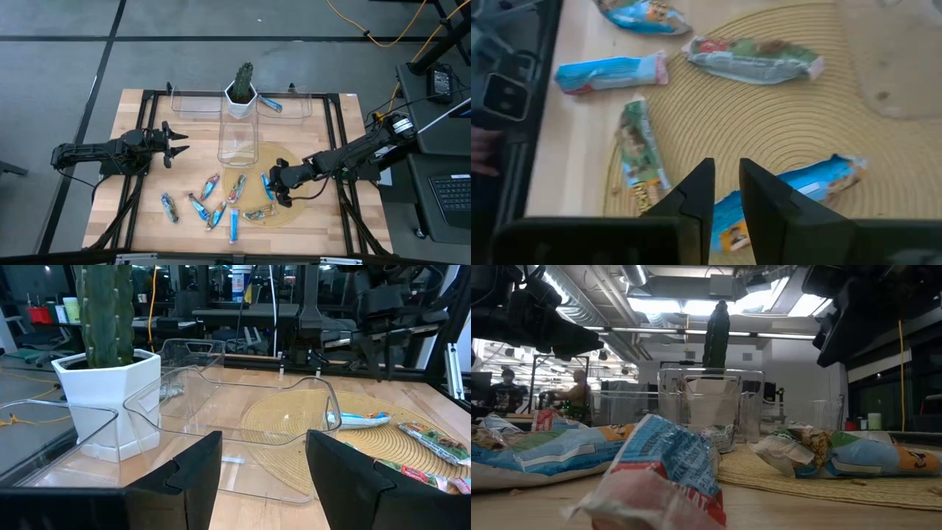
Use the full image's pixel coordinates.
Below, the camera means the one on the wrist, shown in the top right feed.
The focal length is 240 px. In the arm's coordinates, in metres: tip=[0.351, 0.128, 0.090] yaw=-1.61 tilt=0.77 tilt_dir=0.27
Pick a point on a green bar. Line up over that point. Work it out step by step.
Green bar: pixel (639, 150)
Where the gripper would land: (749, 193)
Offset right in the image ≈ -0.088 m
Offset up in the image ≈ 0.035 m
Image right, in the arm's axes = (cos(yaw), sin(yaw)) = (cos(-1.61), sin(-1.61)) = (-0.039, -0.999)
Image up, in the arm's axes = (-sin(yaw), cos(yaw)) = (0.999, -0.039)
Move = offset right × image right + offset up × image up = -0.088 × (-0.039, -0.999) + 0.035 × (0.999, -0.039) = (0.038, 0.087) m
Target = tip + move = (0.351, 0.128) + (0.038, 0.087) = (0.389, 0.215) m
Distance to move = √(0.038² + 0.087²) = 0.095 m
Already lined up (within 0.02 m)? 0.095 ≥ 0.02, so no
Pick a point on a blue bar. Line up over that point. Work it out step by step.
Blue bar: pixel (822, 177)
Where the gripper would land: (749, 193)
Offset right in the image ≈ 0.051 m
Offset up in the image ≈ 0.005 m
Image right, in the arm's axes = (cos(yaw), sin(yaw)) = (cos(-1.61), sin(-1.61)) = (-0.039, -0.999)
Image up, in the arm's axes = (-sin(yaw), cos(yaw)) = (0.999, -0.039)
Move = offset right × image right + offset up × image up = 0.051 × (-0.039, -0.999) + 0.005 × (0.999, -0.039) = (0.003, -0.051) m
Target = tip + move = (0.351, 0.128) + (0.003, -0.051) = (0.354, 0.077) m
Distance to move = √(0.003² + (-0.051)²) = 0.051 m
Already lined up (within 0.02 m)? 0.051 ≥ 0.02, so no
